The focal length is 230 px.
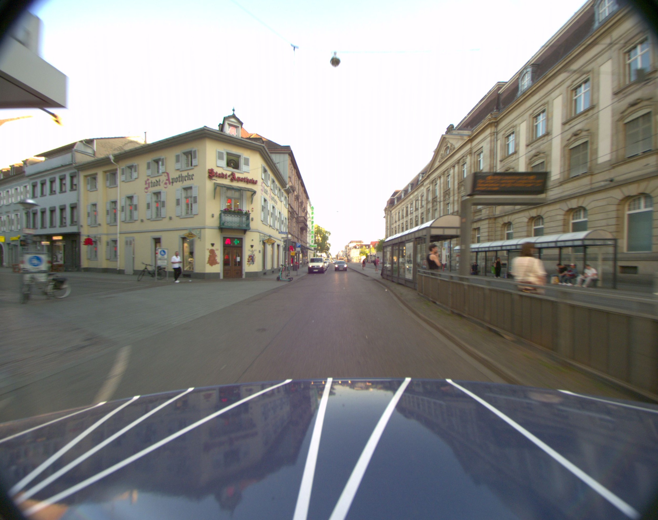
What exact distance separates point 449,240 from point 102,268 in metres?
28.6

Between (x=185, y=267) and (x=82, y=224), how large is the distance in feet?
48.8

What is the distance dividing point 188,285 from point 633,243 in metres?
27.4

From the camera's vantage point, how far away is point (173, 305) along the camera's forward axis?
8236mm

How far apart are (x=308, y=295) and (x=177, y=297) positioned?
5619mm

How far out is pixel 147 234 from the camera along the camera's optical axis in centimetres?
1852

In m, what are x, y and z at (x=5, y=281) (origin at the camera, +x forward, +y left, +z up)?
(15.50, 21.79, -1.26)

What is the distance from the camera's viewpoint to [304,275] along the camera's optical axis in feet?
77.8

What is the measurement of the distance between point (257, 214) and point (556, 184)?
2434 cm

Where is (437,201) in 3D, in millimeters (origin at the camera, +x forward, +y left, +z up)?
(38789, -18055, 10245)

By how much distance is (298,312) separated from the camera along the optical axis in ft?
24.1

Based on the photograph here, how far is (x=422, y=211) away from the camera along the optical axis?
156ft

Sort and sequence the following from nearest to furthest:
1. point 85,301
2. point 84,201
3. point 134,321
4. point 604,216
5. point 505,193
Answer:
point 505,193
point 134,321
point 85,301
point 604,216
point 84,201

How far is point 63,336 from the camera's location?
16.5ft

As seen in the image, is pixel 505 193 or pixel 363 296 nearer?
pixel 505 193

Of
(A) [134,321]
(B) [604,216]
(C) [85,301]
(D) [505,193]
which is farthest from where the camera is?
(B) [604,216]

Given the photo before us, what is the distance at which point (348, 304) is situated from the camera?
8.57 meters

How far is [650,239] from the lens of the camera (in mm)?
13555

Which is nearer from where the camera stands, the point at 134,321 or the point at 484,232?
the point at 134,321

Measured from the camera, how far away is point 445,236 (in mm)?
8609

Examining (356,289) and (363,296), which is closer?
(363,296)

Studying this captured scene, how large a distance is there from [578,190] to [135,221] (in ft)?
113

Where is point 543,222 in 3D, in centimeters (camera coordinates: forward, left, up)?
(2057, -1897, 357)
